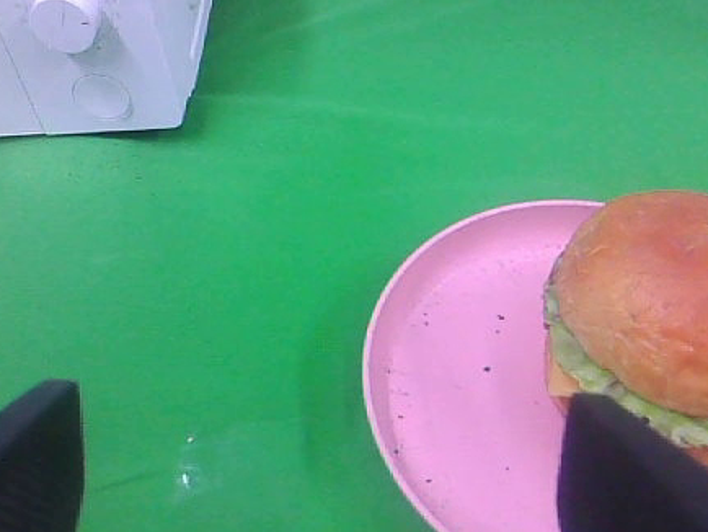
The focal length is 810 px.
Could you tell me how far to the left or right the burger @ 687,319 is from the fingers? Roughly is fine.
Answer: 14 centimeters right
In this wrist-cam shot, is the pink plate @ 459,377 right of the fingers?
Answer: yep
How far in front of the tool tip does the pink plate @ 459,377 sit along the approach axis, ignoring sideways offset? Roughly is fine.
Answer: 25 centimeters
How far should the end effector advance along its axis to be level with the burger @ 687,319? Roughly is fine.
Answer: 17 centimeters
